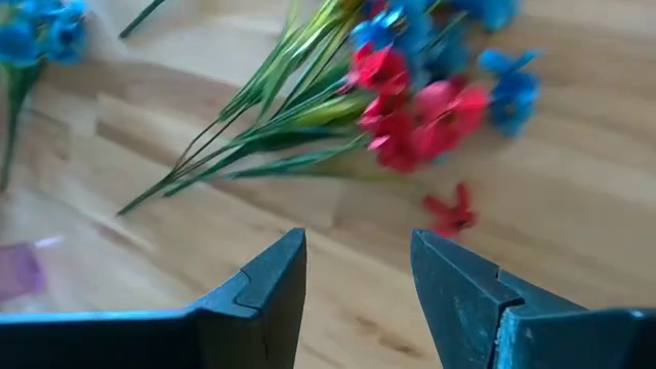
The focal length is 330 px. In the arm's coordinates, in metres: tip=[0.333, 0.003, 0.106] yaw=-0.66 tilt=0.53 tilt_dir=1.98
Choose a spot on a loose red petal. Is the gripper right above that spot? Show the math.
Loose red petal: at (446, 211)
Going straight down, the gripper lands at: (433, 197)
Error right in the image ~ 0.009 m
Error up in the image ~ -0.008 m
Image right, in the arm's axes = (cos(yaw), sin(yaw)) = (cos(-0.66), sin(-0.66)) = (0.790, -0.613)
Image up, in the arm's axes = (-sin(yaw), cos(yaw)) = (0.613, 0.790)
Move = error right * image right + error up * image up = 0.009 * (0.790, -0.613) + (-0.008) * (0.613, 0.790) = (0.002, -0.012) m
Goal = tip + move = (0.333, 0.003) + (0.002, -0.012) = (0.335, -0.009) m
Distance to move = sqrt(0.002**2 + (-0.012)**2) = 0.012 m
Lined up (within 0.02 m)? 0.012 < 0.02, so yes
